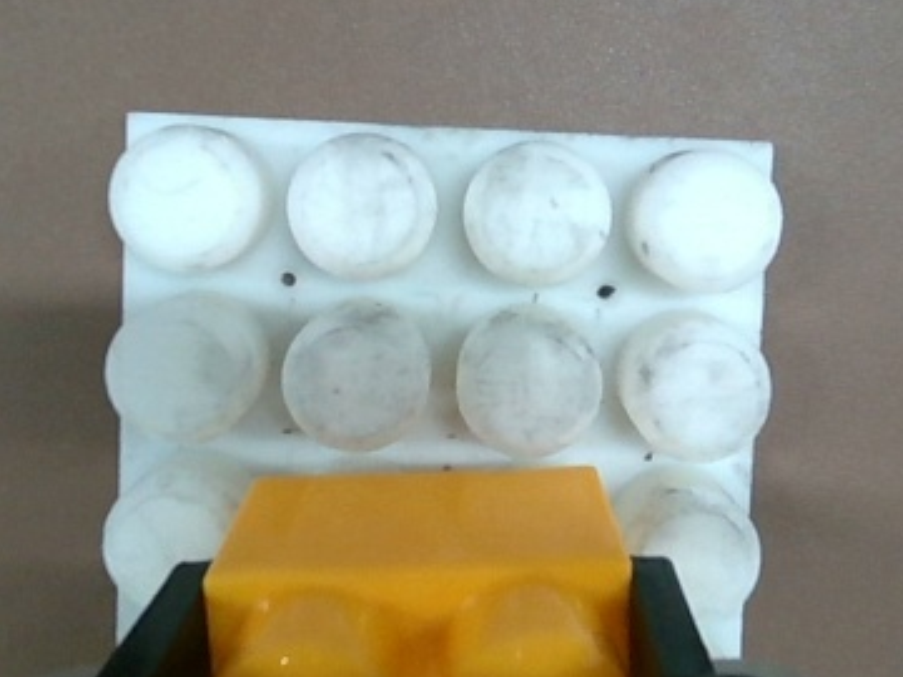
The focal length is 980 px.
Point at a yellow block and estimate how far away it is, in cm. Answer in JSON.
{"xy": [397, 618], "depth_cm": 13.5}
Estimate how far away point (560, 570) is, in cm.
13.8
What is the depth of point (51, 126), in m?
0.190
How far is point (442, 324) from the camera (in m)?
0.182
